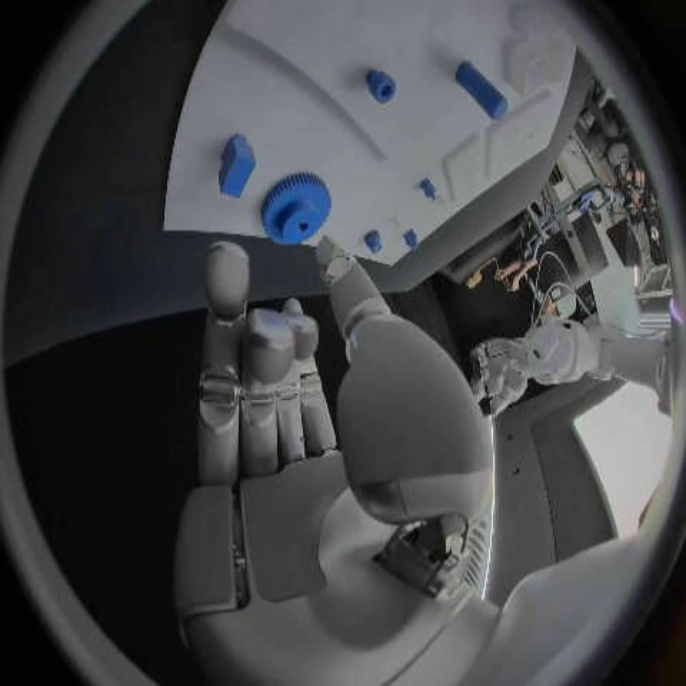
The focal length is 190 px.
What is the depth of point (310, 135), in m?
0.10
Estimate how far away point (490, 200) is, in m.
0.29
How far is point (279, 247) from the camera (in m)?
0.20
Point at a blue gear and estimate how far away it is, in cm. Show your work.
Pixel: (296, 207)
Endpoints: (269, 236), (323, 181)
Apparent size = sqrt((323 - 269)^2 + (236 - 181)^2) = 77 px
Real size ≈ 5.7 cm
Depth = focal length * real size / apparent size = 190 * 5.7 / 77 = 14.1 cm
